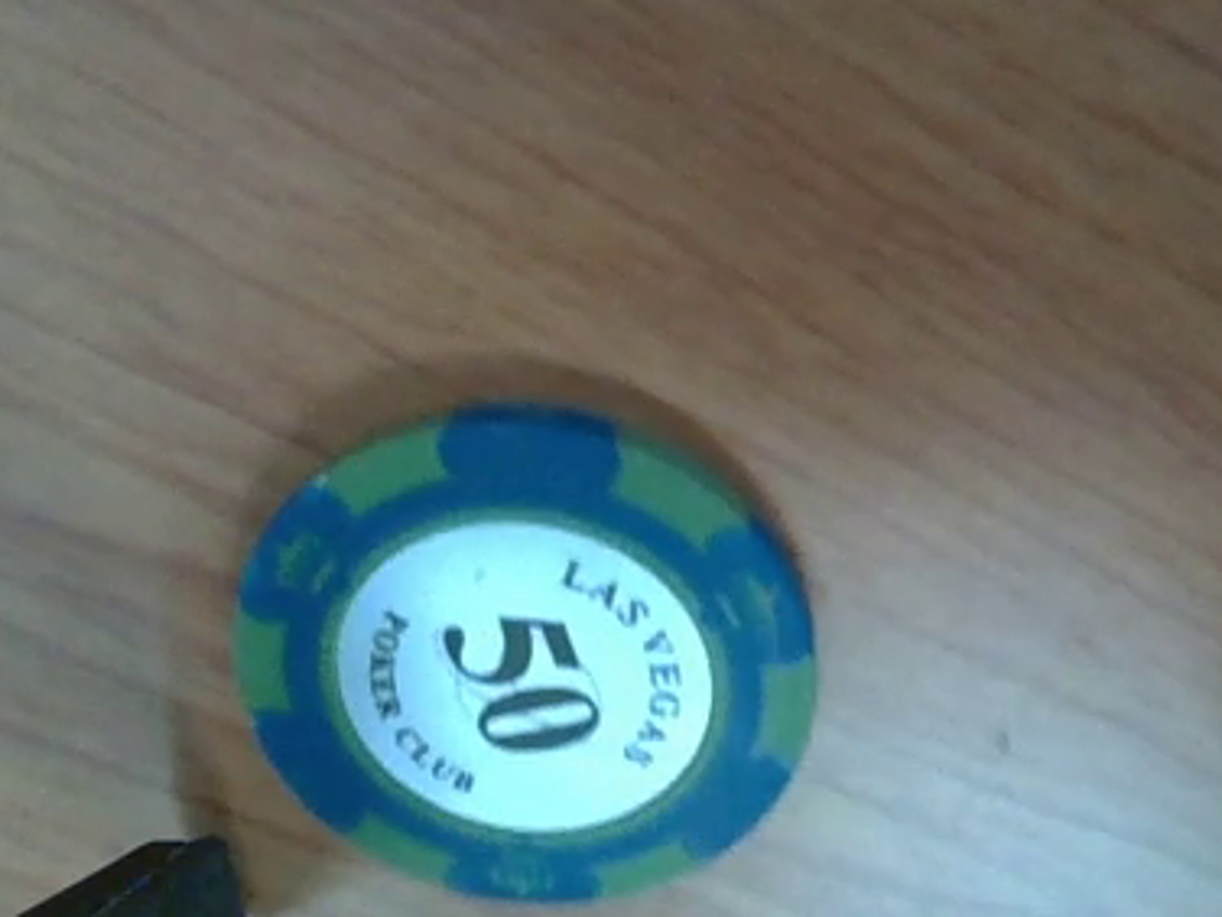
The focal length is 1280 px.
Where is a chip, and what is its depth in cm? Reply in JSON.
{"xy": [528, 635], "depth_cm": 8.6}
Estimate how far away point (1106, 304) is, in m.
0.08
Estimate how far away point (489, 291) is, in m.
0.08
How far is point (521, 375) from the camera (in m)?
0.08
